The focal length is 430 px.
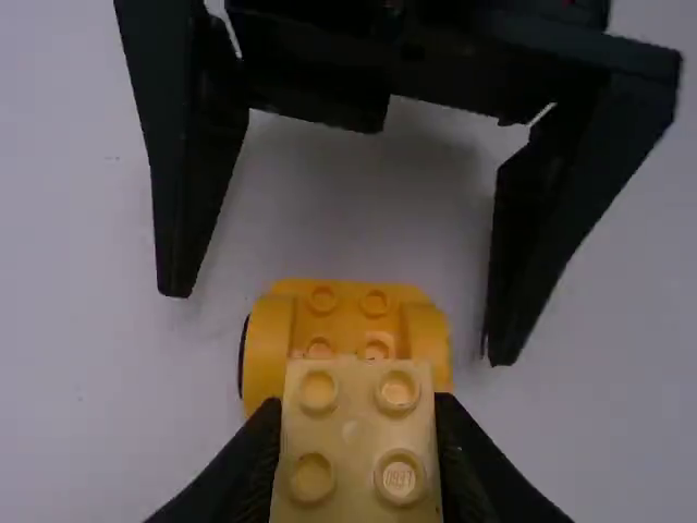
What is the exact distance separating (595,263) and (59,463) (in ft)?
0.651

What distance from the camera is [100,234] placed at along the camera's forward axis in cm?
15.5

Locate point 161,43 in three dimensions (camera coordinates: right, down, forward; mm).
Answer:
(-46, -52, 98)

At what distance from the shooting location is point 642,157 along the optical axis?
0.103 meters

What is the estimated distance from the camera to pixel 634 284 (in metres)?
0.170

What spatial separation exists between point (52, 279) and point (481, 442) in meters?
0.149

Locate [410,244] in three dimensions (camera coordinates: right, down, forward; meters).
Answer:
(0.020, -0.008, 0.167)

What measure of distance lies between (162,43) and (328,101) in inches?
2.34

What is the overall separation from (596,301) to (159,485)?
164 millimetres

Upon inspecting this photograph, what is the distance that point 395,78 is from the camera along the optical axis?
0.131 meters

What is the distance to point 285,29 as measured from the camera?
0.118 metres

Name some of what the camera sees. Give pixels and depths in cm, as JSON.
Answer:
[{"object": "pale yellow block", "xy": [358, 418], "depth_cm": 8.6}]

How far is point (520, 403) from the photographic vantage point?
0.143 m

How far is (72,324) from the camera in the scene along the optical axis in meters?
0.139

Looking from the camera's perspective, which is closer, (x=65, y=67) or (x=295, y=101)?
(x=295, y=101)

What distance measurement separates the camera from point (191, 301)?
0.483ft

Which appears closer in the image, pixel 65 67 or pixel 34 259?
pixel 34 259

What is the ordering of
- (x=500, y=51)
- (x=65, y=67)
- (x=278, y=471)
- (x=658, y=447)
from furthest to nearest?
(x=65, y=67) > (x=658, y=447) > (x=500, y=51) > (x=278, y=471)
